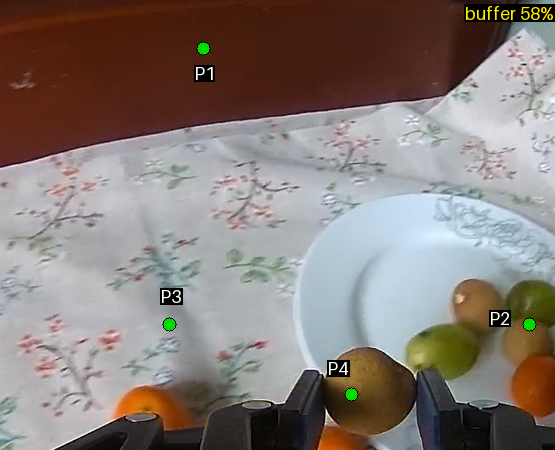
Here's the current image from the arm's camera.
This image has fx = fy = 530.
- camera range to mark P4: 5.5 inches
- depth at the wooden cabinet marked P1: 12.9 inches
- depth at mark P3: 10.3 inches
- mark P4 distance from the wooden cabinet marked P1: 10.1 inches
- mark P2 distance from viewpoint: 9.6 inches
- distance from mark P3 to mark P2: 7.2 inches
